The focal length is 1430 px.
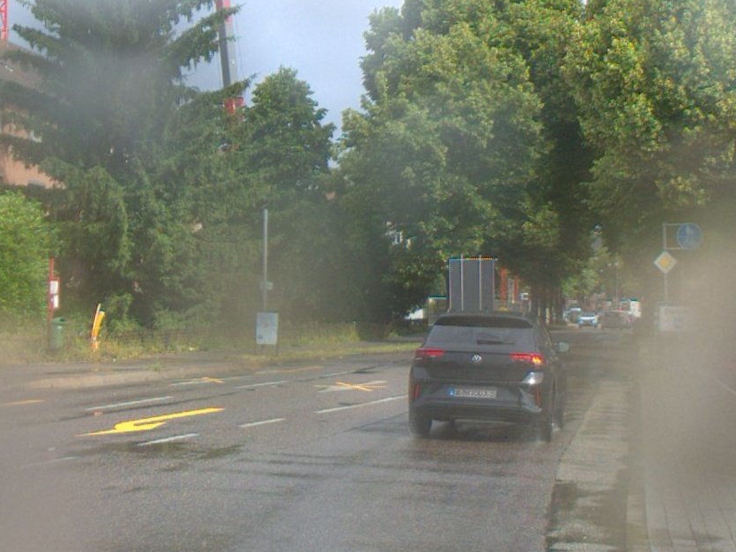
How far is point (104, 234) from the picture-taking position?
147 feet

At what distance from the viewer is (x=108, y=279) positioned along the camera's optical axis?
46.6 meters

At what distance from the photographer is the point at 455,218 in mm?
58648

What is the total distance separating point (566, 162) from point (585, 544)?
59.9 metres

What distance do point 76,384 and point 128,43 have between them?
23.6 meters

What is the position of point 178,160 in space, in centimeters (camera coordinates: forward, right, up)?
(4759, -636, 370)

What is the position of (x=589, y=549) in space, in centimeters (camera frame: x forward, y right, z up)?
(978, 148, -175)

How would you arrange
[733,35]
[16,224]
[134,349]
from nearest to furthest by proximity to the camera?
[733,35] → [134,349] → [16,224]

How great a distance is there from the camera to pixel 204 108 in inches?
1957

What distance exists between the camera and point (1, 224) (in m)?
43.2

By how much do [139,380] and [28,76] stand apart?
71.2 ft

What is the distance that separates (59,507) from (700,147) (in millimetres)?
26652

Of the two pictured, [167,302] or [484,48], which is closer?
[167,302]

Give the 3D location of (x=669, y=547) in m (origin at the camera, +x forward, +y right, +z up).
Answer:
(10.04, 2.06, -1.78)

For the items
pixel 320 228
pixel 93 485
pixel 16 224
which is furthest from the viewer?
pixel 320 228

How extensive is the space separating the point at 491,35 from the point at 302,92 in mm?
10554

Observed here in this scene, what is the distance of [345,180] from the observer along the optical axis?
2360 inches

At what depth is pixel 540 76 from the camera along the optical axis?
6628 cm

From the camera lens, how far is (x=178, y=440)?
54.1 feet

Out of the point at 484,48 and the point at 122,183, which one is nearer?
the point at 122,183

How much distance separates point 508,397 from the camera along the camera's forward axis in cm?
1703

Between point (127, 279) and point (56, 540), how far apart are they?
127 feet

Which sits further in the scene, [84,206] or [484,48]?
[484,48]
